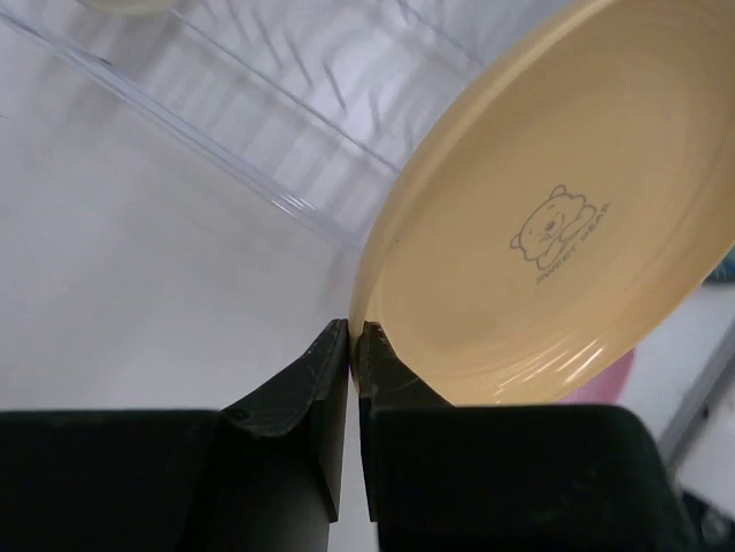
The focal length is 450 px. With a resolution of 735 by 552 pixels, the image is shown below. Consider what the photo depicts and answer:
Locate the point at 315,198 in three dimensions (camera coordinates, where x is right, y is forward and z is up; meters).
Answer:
(-0.046, 0.371, 0.069)

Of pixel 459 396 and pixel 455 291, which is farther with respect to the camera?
pixel 459 396

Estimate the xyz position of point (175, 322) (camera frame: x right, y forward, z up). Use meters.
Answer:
(-0.160, 0.366, -0.033)

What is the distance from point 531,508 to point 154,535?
2.5 cm

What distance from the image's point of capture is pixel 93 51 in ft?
1.131

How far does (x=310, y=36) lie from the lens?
0.362 meters

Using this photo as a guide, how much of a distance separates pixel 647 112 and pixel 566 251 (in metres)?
0.061

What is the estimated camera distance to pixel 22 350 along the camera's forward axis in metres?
0.355

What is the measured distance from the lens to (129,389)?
1.200ft

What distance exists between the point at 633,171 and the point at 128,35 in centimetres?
37.0

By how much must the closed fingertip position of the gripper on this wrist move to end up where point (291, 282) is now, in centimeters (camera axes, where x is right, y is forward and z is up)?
(-6.0, 22.4, 1.6)

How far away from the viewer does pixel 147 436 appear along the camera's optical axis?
0.032 meters

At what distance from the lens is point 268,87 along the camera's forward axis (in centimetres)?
36.2

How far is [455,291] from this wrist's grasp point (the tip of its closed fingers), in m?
0.051

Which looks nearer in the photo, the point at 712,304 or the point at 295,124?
the point at 295,124

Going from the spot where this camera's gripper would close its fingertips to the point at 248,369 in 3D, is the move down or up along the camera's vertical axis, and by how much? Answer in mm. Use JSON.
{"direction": "down", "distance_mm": 57}

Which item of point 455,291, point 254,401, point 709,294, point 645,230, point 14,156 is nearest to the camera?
point 254,401

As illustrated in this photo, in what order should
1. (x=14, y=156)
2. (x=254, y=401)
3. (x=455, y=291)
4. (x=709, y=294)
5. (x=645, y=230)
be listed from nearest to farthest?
1. (x=254, y=401)
2. (x=455, y=291)
3. (x=645, y=230)
4. (x=14, y=156)
5. (x=709, y=294)

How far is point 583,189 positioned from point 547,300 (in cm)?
5.9

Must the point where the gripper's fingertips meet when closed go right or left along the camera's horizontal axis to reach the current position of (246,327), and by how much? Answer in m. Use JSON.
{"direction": "left", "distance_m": 0.097}

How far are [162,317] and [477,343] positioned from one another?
0.269 metres

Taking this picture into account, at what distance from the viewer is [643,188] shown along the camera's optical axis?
0.193 meters

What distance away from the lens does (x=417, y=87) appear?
37.4cm

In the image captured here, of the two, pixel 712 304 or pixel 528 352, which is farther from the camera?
pixel 712 304

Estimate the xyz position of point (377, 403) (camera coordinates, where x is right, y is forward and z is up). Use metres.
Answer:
(0.001, 0.080, -0.021)

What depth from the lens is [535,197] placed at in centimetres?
16.7

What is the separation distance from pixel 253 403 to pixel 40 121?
0.382 metres
